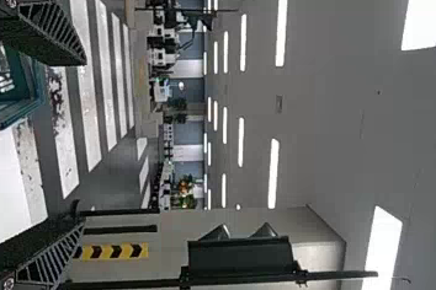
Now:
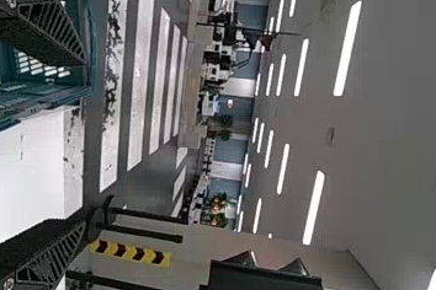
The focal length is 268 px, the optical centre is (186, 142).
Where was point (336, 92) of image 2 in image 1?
[278, 63]
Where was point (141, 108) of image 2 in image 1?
[91, 105]
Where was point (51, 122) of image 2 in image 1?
out of view
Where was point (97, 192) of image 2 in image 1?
[61, 199]
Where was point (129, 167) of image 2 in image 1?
[91, 168]
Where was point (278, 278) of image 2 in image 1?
[251, 244]
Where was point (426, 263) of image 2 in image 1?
[369, 202]
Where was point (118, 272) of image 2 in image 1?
[98, 273]
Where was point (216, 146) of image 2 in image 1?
[174, 131]
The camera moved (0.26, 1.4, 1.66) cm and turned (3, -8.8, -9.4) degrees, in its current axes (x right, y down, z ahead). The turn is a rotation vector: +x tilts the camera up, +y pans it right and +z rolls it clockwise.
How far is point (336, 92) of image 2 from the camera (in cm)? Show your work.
In image 1: (278, 63)
Lens distortion: small
Without the rotation = (278, 63) rotated by (-3, 8.8, 9.4) degrees = (337, 93)
Parallax in x = 337 - 336 = 1 px, too small to triangulate
Estimated depth: about 384.4 cm
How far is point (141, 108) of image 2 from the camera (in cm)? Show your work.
In image 1: (91, 105)
Lens distortion: small
Without the rotation = (91, 105) rotated by (-3, 8.8, 9.4) degrees = (141, 109)
Parallax in y = 109 - 108 = 1 px, too small to triangulate
Estimated depth: about 356.8 cm
